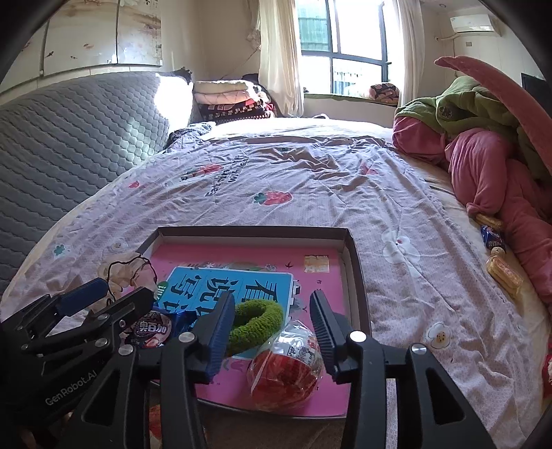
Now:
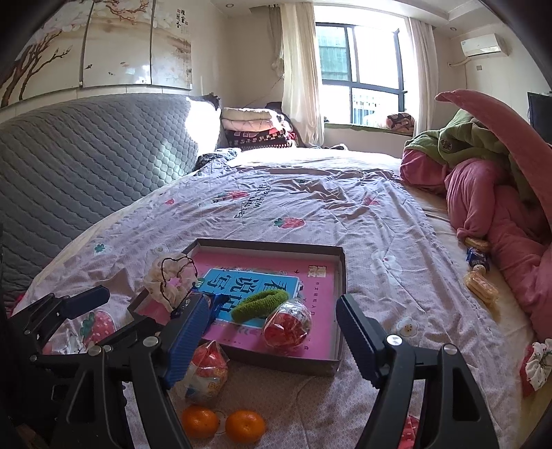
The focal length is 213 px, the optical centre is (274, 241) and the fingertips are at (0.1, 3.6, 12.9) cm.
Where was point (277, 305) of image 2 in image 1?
[267, 336]
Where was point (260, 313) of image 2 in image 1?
[242, 349]
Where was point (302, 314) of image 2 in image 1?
[310, 352]
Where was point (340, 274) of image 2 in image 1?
[349, 266]
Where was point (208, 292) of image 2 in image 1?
[172, 302]
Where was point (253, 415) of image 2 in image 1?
out of view
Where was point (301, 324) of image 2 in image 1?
[309, 370]
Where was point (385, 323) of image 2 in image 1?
[415, 335]
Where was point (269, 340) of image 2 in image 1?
[261, 402]
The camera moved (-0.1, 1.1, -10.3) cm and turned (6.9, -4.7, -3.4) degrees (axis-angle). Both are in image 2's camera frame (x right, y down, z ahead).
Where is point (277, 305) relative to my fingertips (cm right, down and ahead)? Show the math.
Match in image 1: (267, 336)
Lens distortion: small
With the camera's turn undone = (267, 336) rotated by (-6.9, 4.7, 3.4) degrees = (278, 369)
Shift in y = 369 - 305 = 64 px
Pixels from centre = 369 - 241 = 128 px
Depth = (focal length * move down - pixels from centre * move ahead) / shift = (213 * 1.1 - 128 * (-10.3)) / 64 = (234.3 - (-1318.4)) / 64 = 1552.7 / 64 = 24.3 cm
Right of the camera: about 0.4 cm
Down from the camera: about 7.5 cm
From the fingertips = (right, down, depth) - fingertips = (0.4, 7.5, 24.3) - (0.1, 3.6, 12.9) = (0.3, 3.9, 11.4) cm
Between the fingers? no
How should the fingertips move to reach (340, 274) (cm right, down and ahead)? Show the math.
Match in image 1: (349, 266)
Lens distortion: small
With the camera's turn undone = (349, 266) rotated by (-6.9, 4.7, 3.4) degrees = (369, 299)
Shift in x = 369 - 340 = 29 px
Pixels from centre = 369 - 274 = 95 px
Depth = (focal length * move right - pixels from centre * move ahead) / shift = (213 * (-0.1) - 95 * (-10.3)) / 29 = (-21.3 - (-978.5)) / 29 = 957.2 / 29 = 33.0 cm
Right of the camera: about 10.8 cm
Down from the camera: about 5.3 cm
From the fingertips = (right, down, depth) - fingertips = (10.8, 5.3, 33.0) - (0.1, 3.6, 12.9) = (10.7, 1.7, 20.1) cm
Between the fingers? no
